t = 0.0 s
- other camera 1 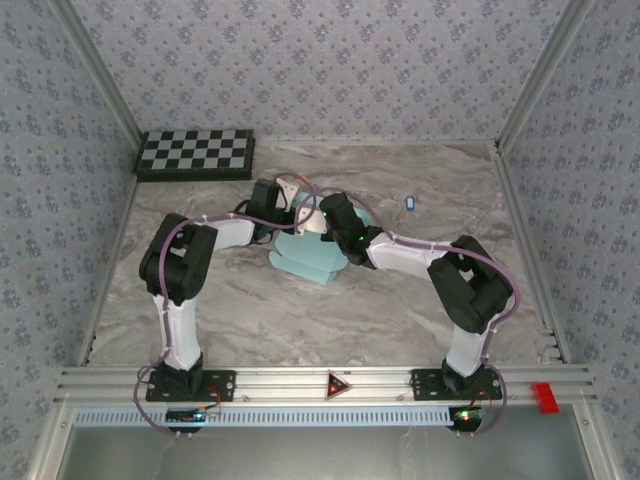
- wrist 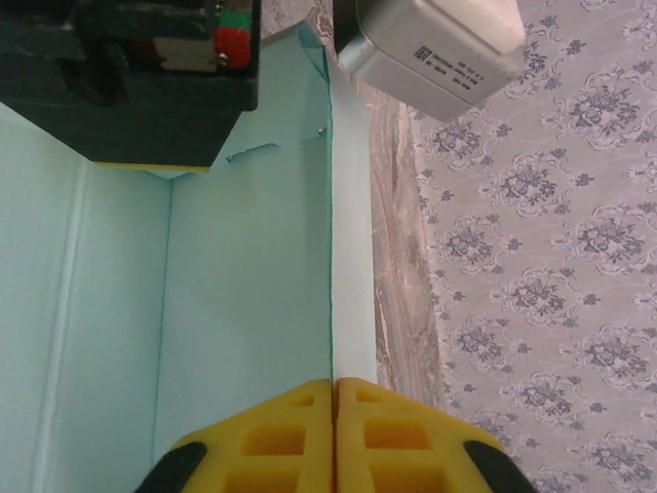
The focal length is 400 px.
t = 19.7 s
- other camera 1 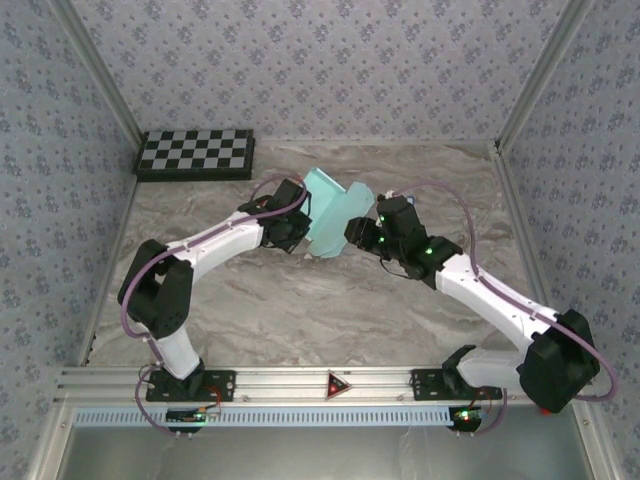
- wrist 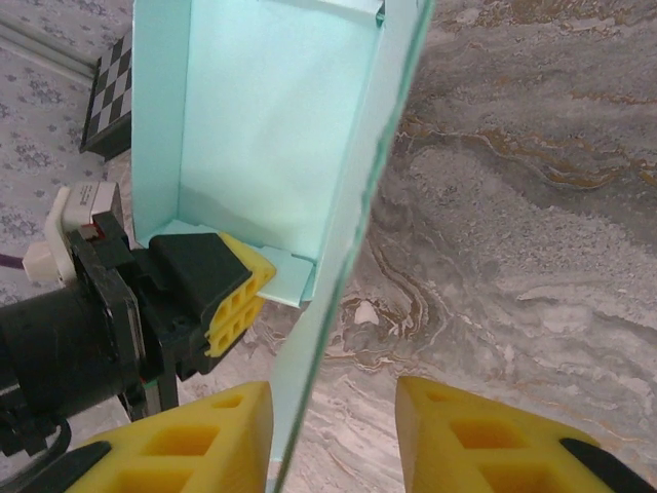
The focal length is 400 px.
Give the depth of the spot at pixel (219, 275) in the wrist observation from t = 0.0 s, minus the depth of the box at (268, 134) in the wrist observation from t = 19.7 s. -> -6.0 cm.
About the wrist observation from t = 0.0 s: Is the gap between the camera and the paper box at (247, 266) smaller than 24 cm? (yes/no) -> Yes.
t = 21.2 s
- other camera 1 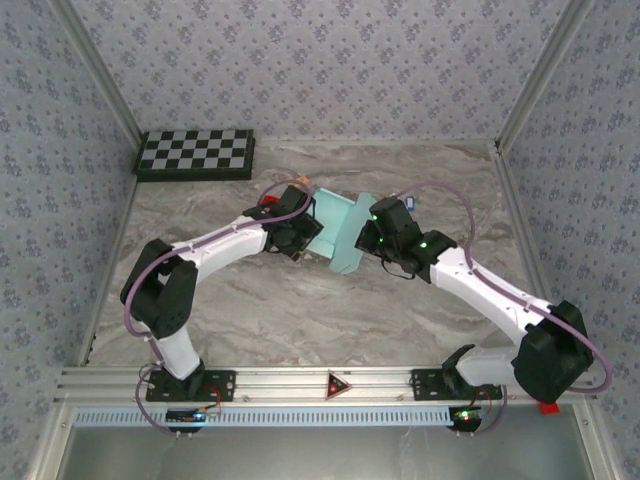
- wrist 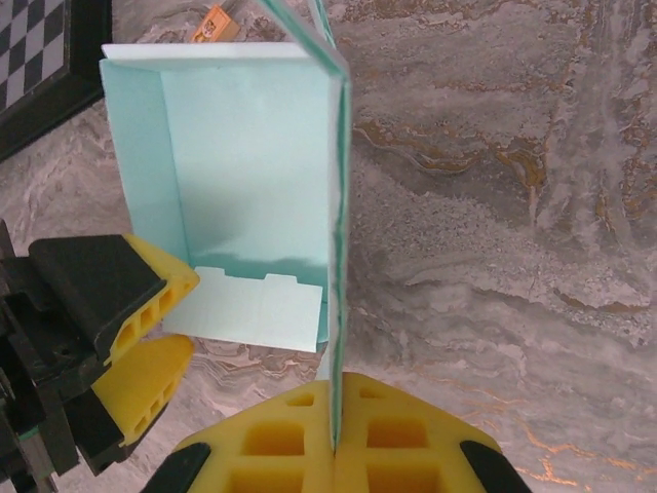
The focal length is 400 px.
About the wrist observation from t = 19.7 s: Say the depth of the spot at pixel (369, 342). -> 29.9 cm.
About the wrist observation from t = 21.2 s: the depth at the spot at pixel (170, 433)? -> 33.1 cm.
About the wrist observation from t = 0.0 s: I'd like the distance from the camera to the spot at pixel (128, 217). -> 16.5 cm.
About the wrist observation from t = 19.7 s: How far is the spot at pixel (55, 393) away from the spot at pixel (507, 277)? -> 23.9 cm.
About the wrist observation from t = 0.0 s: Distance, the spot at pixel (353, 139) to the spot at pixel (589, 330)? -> 38.4 cm.
